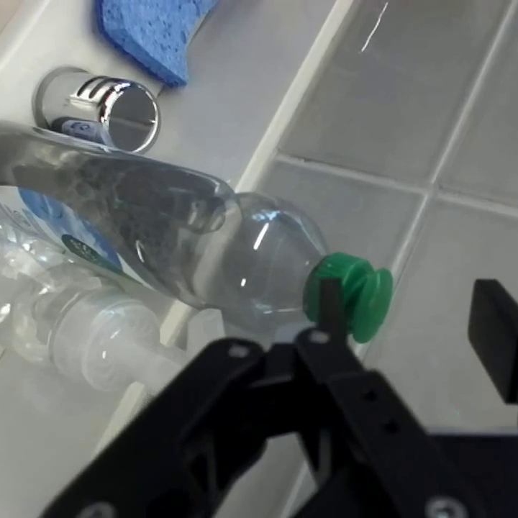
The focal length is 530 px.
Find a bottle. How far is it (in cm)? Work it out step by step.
Location: (55, 311)
Edge pixels: (15, 351), (68, 256)
Apparent size = √((68 - 15)² + (351 - 256)²) = 109 px
Actual size ≈ 4.7 cm
Distance = focal length × actual size / apparent size = 530 × 4.7 / 109 = 22.9 cm
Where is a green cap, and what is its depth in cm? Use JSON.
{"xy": [365, 281], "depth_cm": 18.5}
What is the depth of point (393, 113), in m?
0.29
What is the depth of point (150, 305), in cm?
27.2
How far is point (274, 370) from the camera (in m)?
0.12
